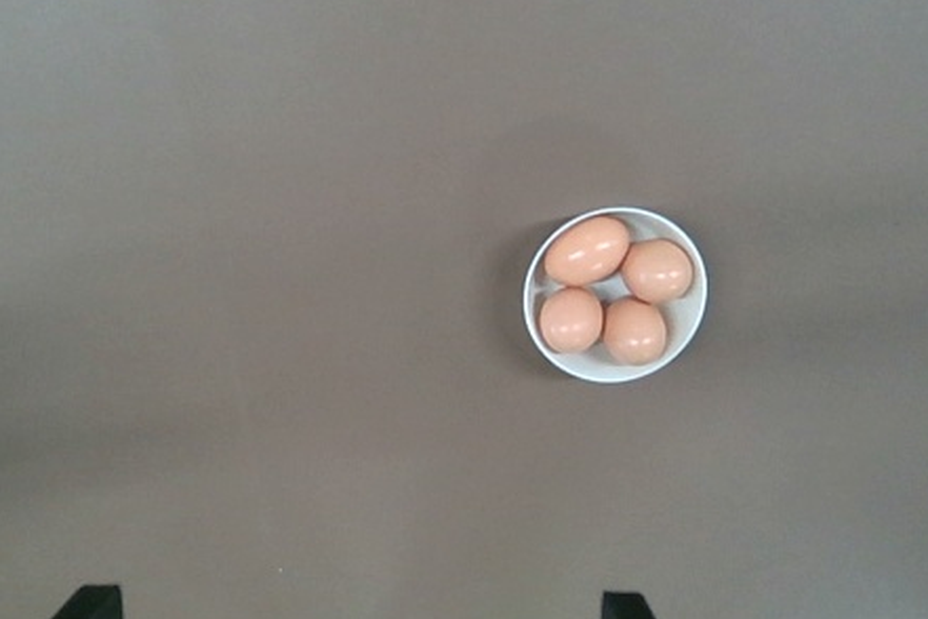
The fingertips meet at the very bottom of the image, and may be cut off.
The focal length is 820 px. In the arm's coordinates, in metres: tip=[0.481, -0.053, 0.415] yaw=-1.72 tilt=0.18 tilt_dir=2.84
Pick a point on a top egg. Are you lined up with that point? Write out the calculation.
Top egg: pixel (588, 253)
Going straight down, the gripper lands at: (415, 224)
Offset right in the image ≈ 0.112 m
Offset up in the image ≈ -0.012 m
Image right, in the arm's axes = (cos(yaw), sin(yaw)) = (cos(-1.72), sin(-1.72)) = (-0.149, -0.989)
Image up, in the arm's axes = (-sin(yaw), cos(yaw)) = (0.989, -0.149)
Move = offset right * image right + offset up * image up = 0.112 * (-0.149, -0.989) + (-0.012) * (0.989, -0.149) = (-0.029, -0.109) m
Target = tip + move = (0.481, -0.053) + (-0.029, -0.109) = (0.452, -0.162) m
Length of the move = sqrt((-0.029)^2 + (-0.109)^2) = 0.113 m
Lined up (within 0.02 m)? 0.113 >= 0.02, so no
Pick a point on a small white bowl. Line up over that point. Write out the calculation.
Small white bowl: pixel (592, 365)
Going straight down, the gripper lands at: (415, 224)
Offset right in the image ≈ 0.117 m
Offset up in the image ≈ -0.088 m
Image right, in the arm's axes = (cos(yaw), sin(yaw)) = (cos(-1.72), sin(-1.72)) = (-0.149, -0.989)
Image up, in the arm's axes = (-sin(yaw), cos(yaw)) = (0.989, -0.149)
Move = offset right * image right + offset up * image up = 0.117 * (-0.149, -0.989) + (-0.088) * (0.989, -0.149) = (-0.104, -0.103) m
Target = tip + move = (0.481, -0.053) + (-0.104, -0.103) = (0.377, -0.156) m
Length of the move = sqrt((-0.104)^2 + (-0.103)^2) = 0.146 m
Lined up to begin with (within 0.02 m)? 0.146 >= 0.02, so no
